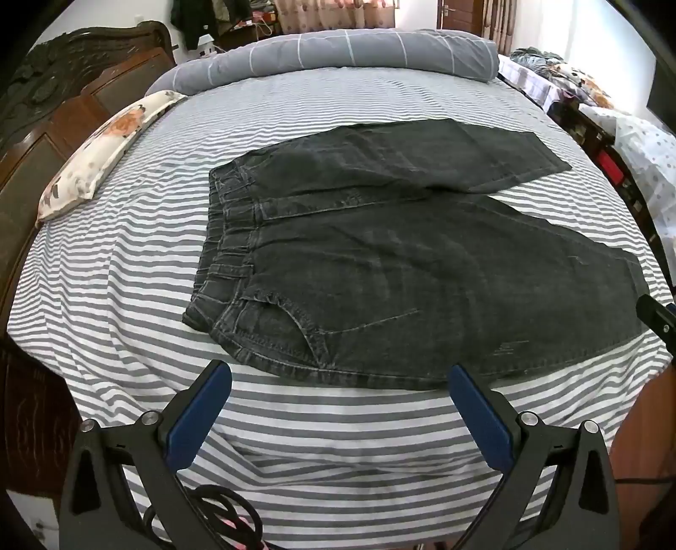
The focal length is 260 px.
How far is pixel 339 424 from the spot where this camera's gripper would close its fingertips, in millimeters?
110

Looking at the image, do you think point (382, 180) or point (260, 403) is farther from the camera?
point (382, 180)

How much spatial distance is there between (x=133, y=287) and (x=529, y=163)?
2.366 feet

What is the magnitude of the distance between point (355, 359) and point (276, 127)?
47.1 cm

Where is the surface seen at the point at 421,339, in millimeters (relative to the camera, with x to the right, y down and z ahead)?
(75, 49, 226)

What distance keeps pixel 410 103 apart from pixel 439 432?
662mm

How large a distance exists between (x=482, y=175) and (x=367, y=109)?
30.7 cm

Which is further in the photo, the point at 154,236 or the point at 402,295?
the point at 154,236

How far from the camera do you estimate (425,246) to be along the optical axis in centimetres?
27.1

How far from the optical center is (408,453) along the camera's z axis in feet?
0.607

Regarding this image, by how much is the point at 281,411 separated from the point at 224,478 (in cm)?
8.4

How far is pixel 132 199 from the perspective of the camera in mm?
379

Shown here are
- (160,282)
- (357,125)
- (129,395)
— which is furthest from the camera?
(357,125)

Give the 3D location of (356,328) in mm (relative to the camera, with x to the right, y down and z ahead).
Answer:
(16, 38, 233)

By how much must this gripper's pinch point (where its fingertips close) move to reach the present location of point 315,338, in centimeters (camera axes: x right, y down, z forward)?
(-2.1, 1.2, 10.0)

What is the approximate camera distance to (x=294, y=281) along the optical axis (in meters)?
0.256

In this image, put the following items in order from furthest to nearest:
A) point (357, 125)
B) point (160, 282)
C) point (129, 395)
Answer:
1. point (357, 125)
2. point (160, 282)
3. point (129, 395)

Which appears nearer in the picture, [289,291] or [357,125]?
[289,291]

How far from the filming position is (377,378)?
21.5cm

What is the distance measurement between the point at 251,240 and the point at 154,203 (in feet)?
0.863

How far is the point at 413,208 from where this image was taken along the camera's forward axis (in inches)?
11.67

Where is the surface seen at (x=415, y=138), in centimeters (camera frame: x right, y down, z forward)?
(13.4, -25.8, 38.9)

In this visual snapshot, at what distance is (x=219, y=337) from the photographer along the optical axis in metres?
0.233

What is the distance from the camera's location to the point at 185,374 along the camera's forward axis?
228 millimetres

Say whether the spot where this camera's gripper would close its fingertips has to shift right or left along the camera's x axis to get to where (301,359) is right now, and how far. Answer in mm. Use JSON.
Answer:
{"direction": "left", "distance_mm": 33}

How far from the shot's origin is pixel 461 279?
251 mm

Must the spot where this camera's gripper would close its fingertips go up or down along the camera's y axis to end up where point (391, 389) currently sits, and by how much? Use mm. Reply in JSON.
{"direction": "down", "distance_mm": 55}
